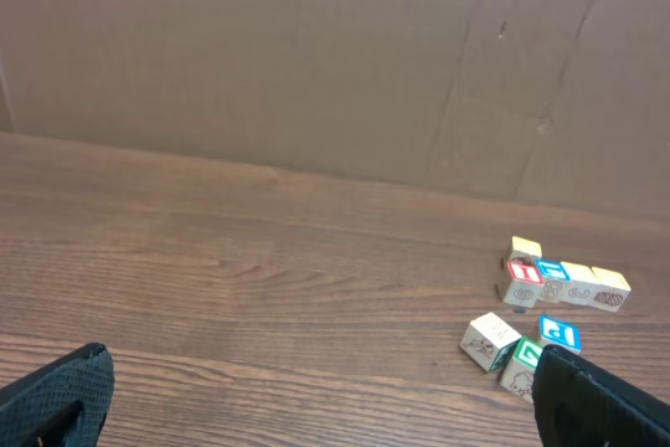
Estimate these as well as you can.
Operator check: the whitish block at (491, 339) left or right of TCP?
It's right for the whitish block at (491, 339).
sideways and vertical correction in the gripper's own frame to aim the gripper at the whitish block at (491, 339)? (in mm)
It's 134 mm right and 143 mm down.
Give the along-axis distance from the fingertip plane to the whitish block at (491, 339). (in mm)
The whitish block at (491, 339) is 168 mm ahead.
